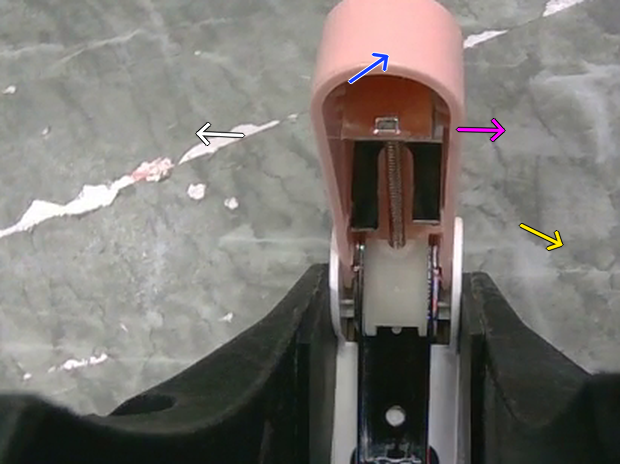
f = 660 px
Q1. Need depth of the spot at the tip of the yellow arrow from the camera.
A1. roughly 5.8 inches

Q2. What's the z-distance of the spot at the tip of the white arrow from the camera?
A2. roughly 6.4 inches

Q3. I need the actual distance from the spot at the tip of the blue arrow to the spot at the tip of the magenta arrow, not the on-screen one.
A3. roughly 2.5 inches

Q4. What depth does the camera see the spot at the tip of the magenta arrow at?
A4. roughly 5.9 inches

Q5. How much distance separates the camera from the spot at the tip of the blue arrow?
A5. roughly 3.7 inches

